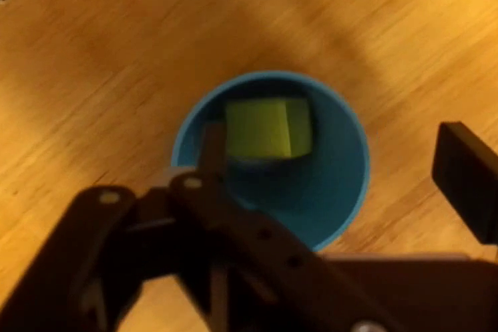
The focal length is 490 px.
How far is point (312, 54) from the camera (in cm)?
25.8
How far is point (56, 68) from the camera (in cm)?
25.5
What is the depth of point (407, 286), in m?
0.090
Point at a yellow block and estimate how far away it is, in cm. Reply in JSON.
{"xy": [258, 129], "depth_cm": 22.1}
